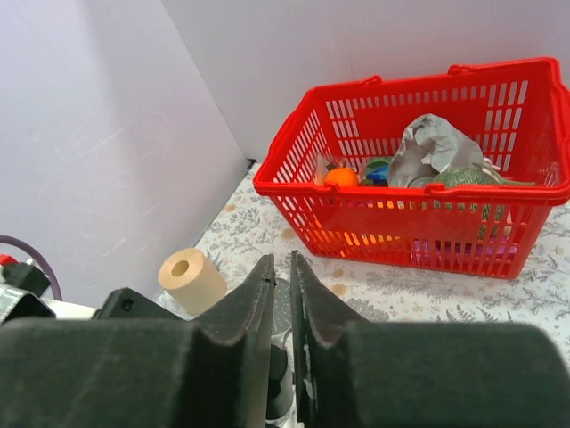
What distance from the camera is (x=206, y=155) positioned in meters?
0.981

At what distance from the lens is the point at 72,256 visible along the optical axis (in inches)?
27.84

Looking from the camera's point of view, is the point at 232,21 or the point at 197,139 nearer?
the point at 232,21

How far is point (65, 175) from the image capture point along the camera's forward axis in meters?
0.678

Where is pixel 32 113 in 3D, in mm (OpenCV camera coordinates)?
(-454, -187, 620)

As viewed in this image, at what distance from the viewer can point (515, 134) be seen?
0.654 meters

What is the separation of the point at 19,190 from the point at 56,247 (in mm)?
126

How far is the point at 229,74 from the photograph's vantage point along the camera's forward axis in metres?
0.893

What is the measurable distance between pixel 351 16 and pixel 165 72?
0.451 meters

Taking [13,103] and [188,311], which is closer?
[13,103]

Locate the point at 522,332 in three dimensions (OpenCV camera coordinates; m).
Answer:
(0.023, 0.011, 0.034)

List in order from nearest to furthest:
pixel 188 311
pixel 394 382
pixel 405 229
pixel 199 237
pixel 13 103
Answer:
pixel 394 382 → pixel 405 229 → pixel 13 103 → pixel 188 311 → pixel 199 237

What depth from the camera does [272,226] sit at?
34.12 inches

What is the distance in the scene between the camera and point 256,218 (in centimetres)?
90.8

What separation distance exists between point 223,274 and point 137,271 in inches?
8.35

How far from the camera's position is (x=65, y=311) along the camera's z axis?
0.214 meters

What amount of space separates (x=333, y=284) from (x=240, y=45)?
584 mm

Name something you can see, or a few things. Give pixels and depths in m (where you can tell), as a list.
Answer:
- orange ball (339, 176)
- crumpled grey wrapper (432, 146): 0.627 m
